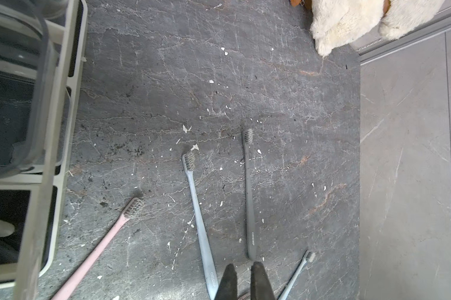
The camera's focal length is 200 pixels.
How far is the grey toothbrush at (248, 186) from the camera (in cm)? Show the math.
True size ≈ 18.4 cm
Edge pixels: (247, 129), (251, 259)
Size in pixels = √((251 − 247)² + (259 − 129)²) = 130 px
Depth = focal length × true size ÷ size in pixels = 200 × 18.4 ÷ 130 = 28.3 cm
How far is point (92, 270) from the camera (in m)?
0.18
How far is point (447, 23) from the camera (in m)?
0.48
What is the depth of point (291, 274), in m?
0.36
